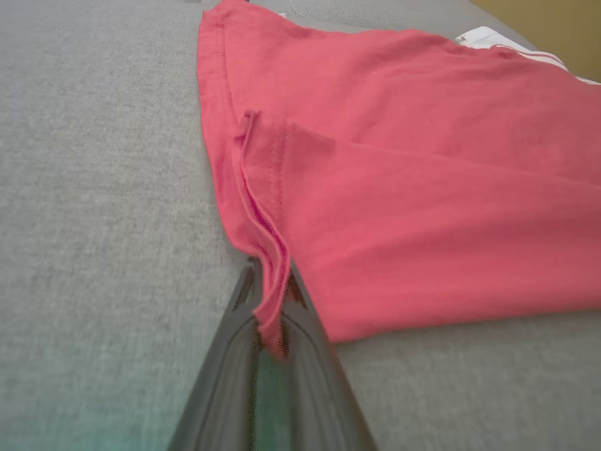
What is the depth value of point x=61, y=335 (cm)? Around 7.8 cm.
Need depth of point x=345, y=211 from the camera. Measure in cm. Estimated at 12.7 cm.
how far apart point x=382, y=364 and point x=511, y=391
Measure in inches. Just about 1.7 in.
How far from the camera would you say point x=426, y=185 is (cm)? It's 14.5 cm away.
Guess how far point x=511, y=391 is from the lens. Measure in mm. About 102 mm.
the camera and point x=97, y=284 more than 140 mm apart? No
